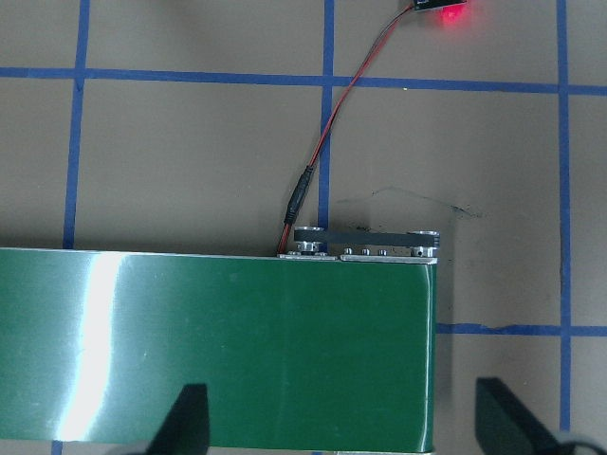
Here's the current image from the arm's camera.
When pixel (531, 173) and pixel (168, 437) are compared by camera distance, the farther is pixel (531, 173).
The z-distance from the camera to the small red light at (448, 15) is 43.6 centimeters.
Comparing pixel (577, 430) and pixel (132, 411), the smaller distance from the camera belongs to pixel (132, 411).
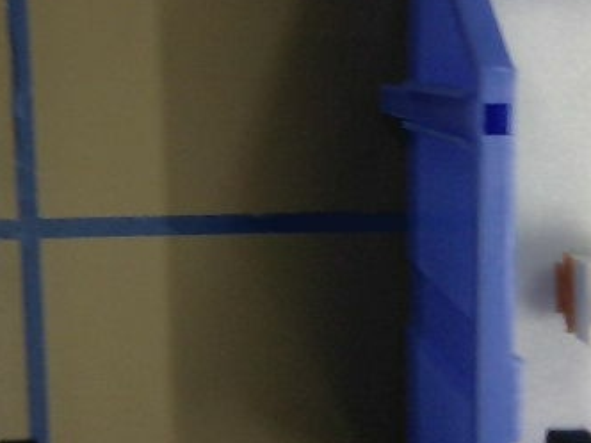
When pixel (374, 354) and pixel (415, 105) are compared by camera distance, the farther is pixel (374, 354).
The z-distance from the camera to pixel (164, 429) is 42.4 centimeters.
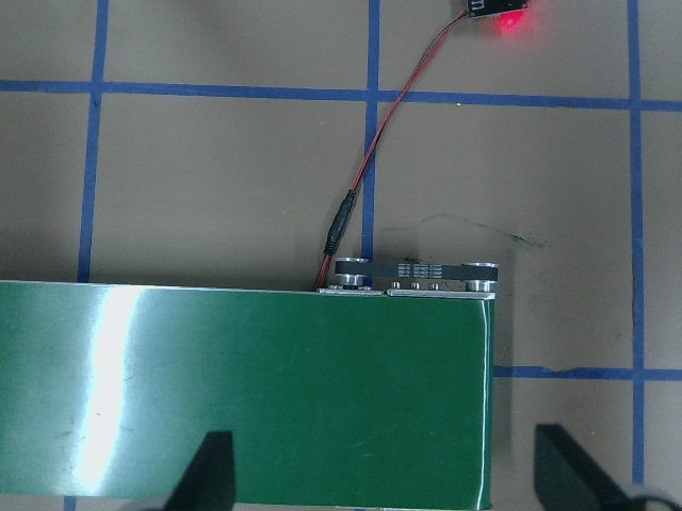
When pixel (617, 79) and pixel (46, 376) are compared by camera distance, the farther is pixel (617, 79).
The z-distance from the camera to pixel (353, 248) is 43.0 centimeters.
